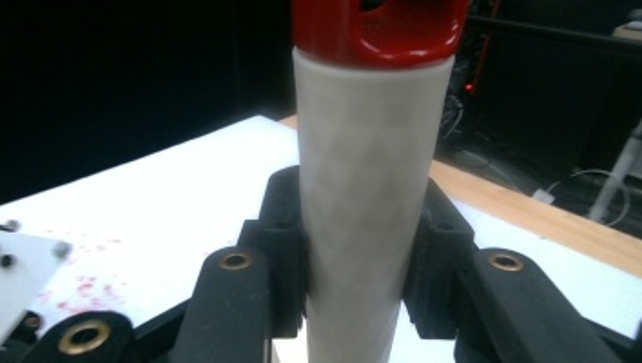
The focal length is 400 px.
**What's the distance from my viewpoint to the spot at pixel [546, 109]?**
Approximately 1549 millimeters

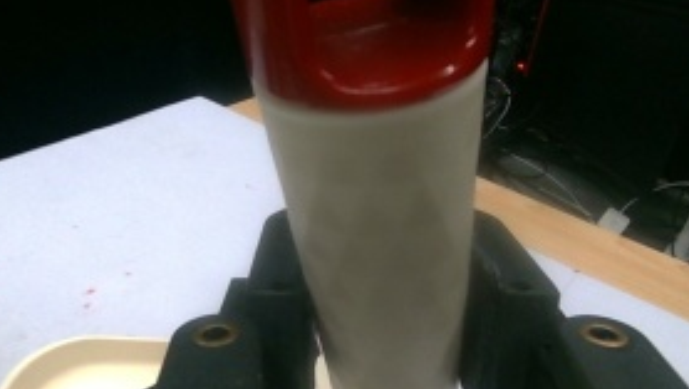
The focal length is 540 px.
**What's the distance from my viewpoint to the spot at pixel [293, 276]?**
Approximately 81 millimeters

